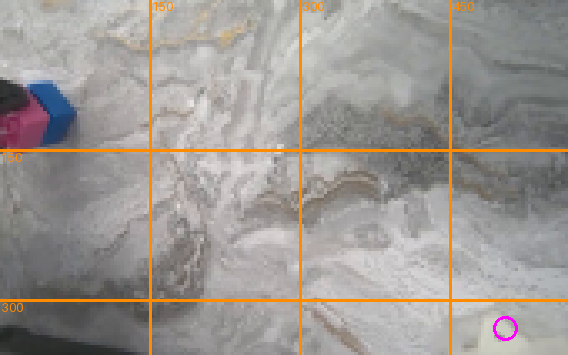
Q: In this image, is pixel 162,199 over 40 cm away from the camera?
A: no
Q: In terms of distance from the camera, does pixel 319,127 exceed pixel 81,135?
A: no
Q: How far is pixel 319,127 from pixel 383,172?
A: 4.0 cm
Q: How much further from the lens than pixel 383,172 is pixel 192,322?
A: 7.3 cm
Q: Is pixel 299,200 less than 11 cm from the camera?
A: no
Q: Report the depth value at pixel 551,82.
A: 17.4 cm
